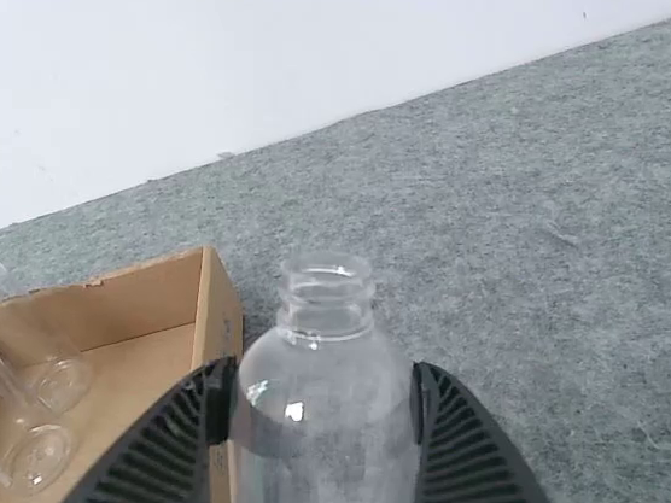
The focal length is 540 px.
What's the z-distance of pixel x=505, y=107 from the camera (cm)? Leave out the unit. 43.7
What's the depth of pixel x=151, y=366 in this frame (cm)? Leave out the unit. 31.0
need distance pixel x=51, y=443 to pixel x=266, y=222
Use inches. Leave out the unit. 7.6
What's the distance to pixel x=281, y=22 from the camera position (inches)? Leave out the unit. 16.7
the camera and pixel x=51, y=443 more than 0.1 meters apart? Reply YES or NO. YES
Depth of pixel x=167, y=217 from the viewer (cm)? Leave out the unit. 43.1
